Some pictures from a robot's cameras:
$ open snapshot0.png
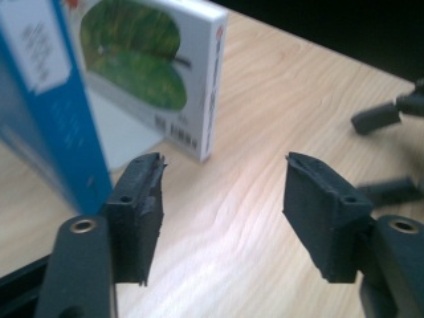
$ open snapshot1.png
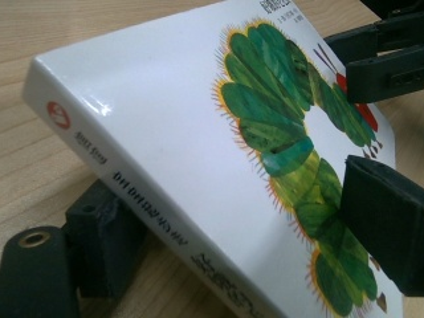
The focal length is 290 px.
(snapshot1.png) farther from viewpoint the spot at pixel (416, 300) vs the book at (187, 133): The spot at pixel (416, 300).
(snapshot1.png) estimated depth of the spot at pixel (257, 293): 2.4 inches.
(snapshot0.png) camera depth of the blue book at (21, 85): 4.5 inches.
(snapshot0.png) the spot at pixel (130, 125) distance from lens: 11.1 inches.
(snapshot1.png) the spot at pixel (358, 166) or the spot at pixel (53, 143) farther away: The spot at pixel (53, 143).
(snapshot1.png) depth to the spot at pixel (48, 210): 3.6 inches.
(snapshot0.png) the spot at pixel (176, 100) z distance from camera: 9.2 inches.
